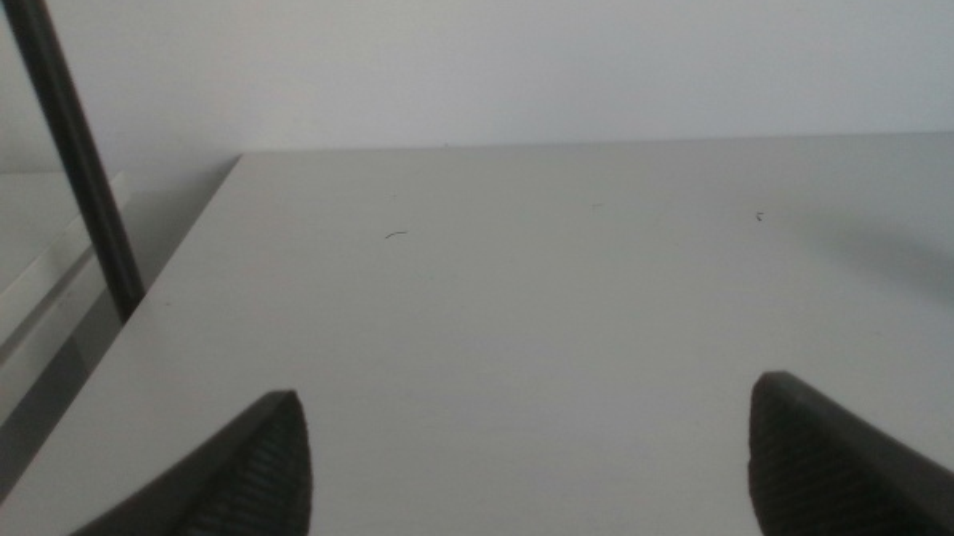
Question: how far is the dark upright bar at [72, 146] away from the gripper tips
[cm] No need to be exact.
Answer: 39 centimeters.

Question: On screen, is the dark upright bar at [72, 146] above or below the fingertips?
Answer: Above.

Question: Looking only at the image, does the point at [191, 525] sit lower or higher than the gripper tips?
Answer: Lower.

